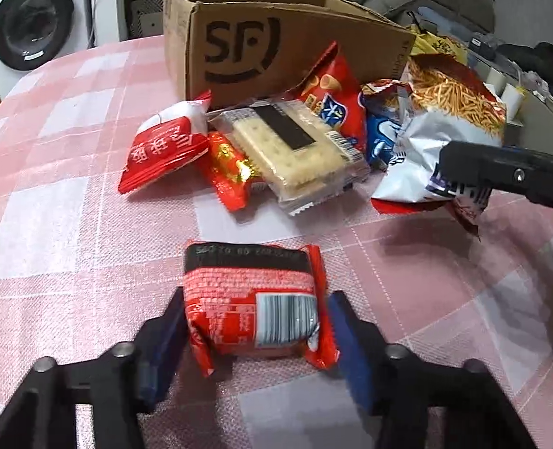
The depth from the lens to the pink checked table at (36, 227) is 15.0 cm.
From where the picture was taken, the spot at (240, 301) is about 11.0 cm away.
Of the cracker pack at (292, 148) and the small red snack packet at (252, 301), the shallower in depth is the small red snack packet.
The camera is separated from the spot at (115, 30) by 126.8 cm.
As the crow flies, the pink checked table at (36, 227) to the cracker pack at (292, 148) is 18.6 cm.
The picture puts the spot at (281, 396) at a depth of 11.9 cm.
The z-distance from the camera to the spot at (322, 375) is 12.7 cm.
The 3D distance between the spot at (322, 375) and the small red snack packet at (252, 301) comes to 5.8 cm.
